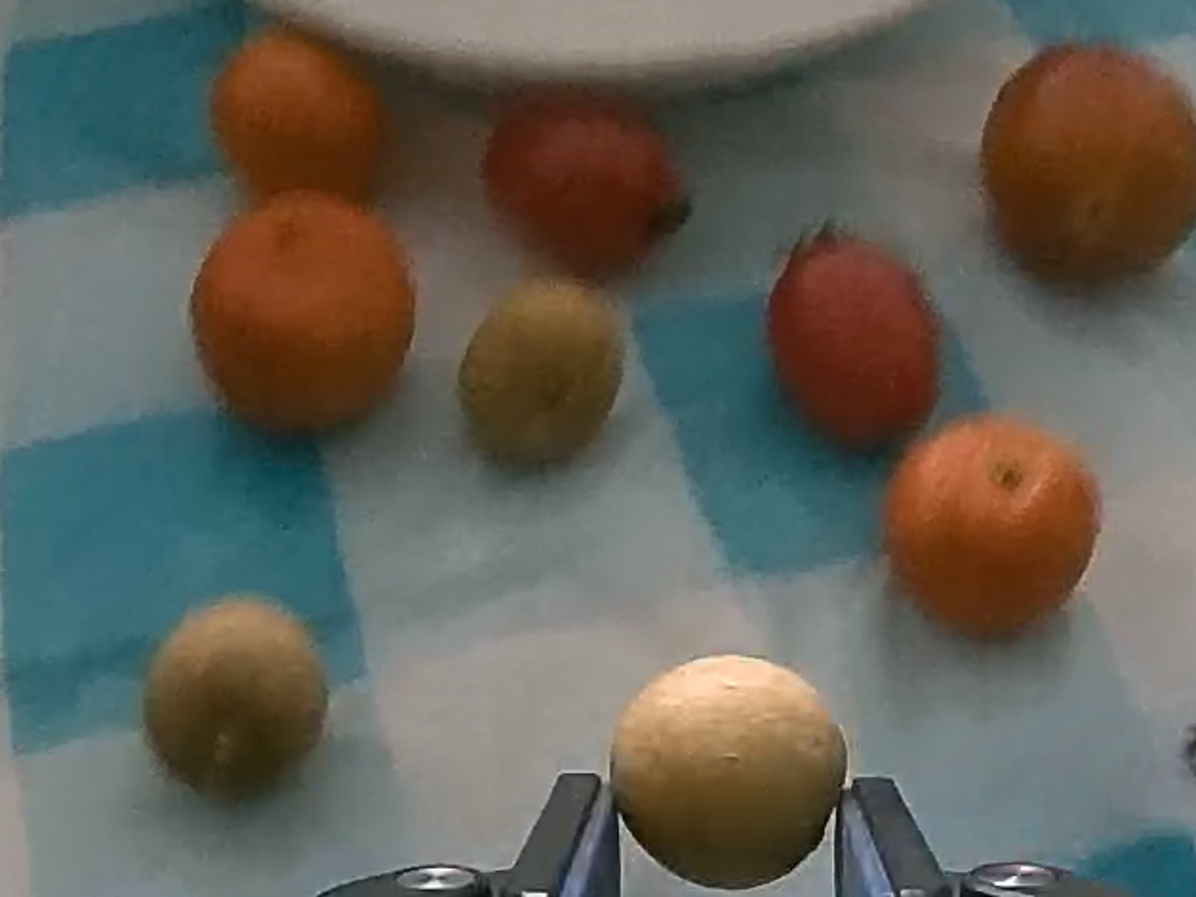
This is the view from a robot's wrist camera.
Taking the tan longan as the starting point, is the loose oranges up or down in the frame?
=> Up.
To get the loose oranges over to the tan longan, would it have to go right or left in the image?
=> Right.
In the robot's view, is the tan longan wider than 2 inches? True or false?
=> False.
